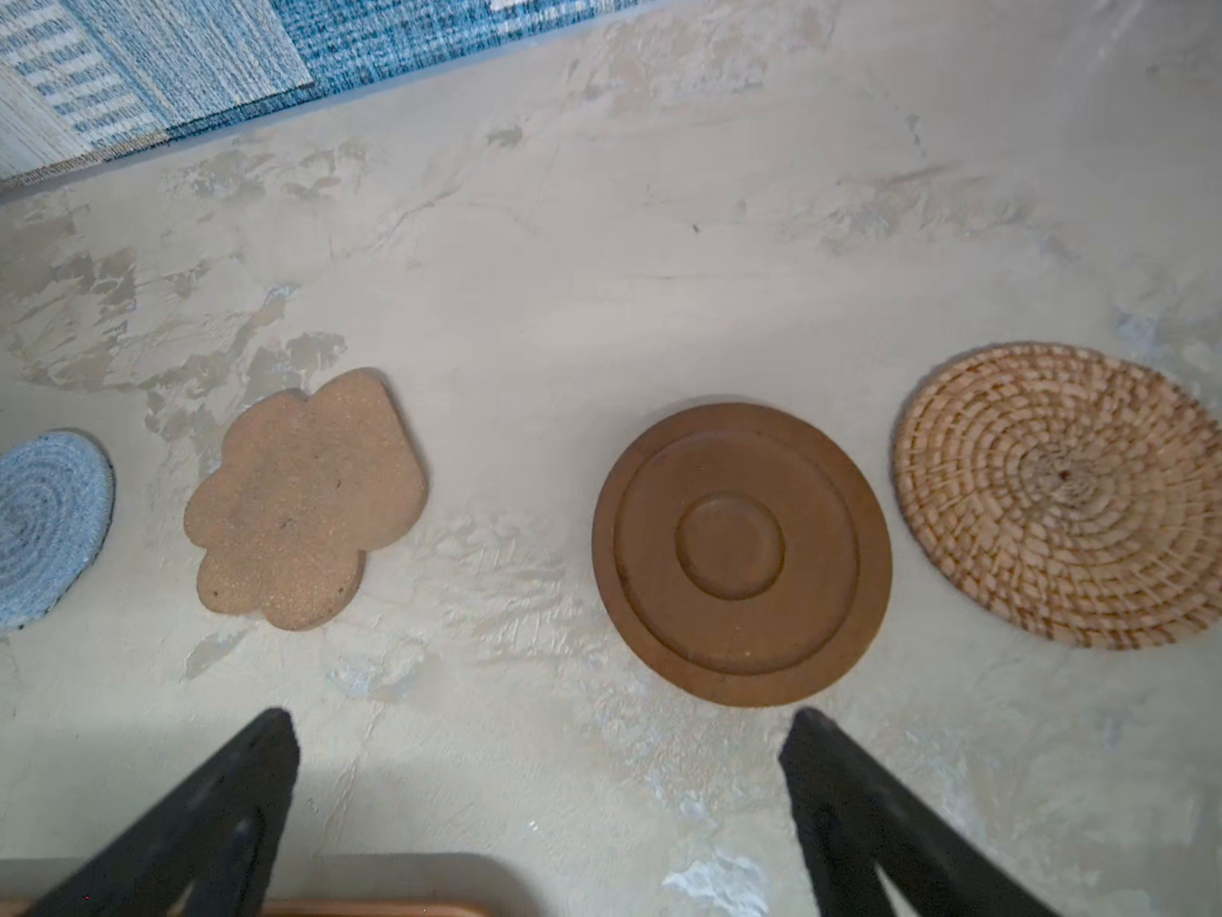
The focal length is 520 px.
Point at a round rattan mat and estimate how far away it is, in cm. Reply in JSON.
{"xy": [1077, 491], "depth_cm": 18.6}
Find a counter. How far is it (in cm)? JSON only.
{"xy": [609, 238], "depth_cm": 26.9}
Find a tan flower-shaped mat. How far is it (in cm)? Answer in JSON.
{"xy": [303, 501], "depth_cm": 25.0}
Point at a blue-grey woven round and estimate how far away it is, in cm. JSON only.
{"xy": [27, 532], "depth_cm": 28.1}
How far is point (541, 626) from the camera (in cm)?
21.4
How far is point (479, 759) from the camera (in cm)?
20.3
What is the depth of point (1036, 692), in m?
0.174
